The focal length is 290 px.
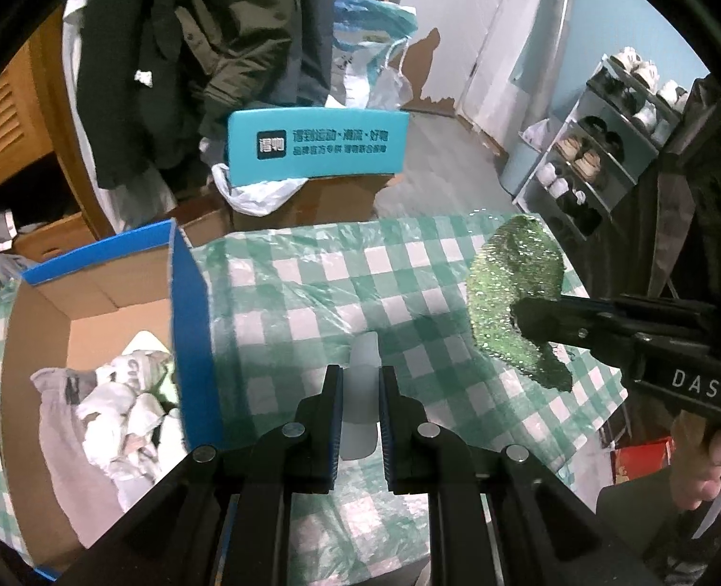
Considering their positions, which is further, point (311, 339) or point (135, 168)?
point (135, 168)

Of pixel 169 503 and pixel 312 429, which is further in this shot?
pixel 312 429

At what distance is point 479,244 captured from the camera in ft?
1.403

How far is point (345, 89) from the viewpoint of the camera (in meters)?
0.454

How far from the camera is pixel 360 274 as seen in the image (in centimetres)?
35.7

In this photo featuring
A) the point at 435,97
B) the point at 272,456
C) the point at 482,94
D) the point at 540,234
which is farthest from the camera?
the point at 435,97

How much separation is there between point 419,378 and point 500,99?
1.742m

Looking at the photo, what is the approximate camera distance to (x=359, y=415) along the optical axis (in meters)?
0.120

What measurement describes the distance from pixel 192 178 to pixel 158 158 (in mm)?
326

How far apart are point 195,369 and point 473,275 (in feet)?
0.639

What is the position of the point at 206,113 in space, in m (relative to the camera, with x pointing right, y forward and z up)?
(-0.254, 0.368, 0.300)

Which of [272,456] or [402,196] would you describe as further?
[402,196]

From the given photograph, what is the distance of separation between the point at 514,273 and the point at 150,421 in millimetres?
258

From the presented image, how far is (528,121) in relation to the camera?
3.563ft

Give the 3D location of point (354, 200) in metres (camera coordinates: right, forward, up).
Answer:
(-0.013, 0.640, 0.209)

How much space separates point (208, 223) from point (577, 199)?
124.6cm

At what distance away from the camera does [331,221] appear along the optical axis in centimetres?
66.7

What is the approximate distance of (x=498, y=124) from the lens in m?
1.392

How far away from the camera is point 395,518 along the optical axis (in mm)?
214

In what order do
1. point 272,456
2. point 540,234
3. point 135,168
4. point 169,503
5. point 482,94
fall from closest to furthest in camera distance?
point 169,503 → point 272,456 → point 540,234 → point 135,168 → point 482,94

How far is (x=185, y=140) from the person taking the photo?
0.419 metres

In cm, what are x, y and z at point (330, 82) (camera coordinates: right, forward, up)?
(-5.4, 43.6, 38.9)

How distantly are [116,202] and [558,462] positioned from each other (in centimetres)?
94.9
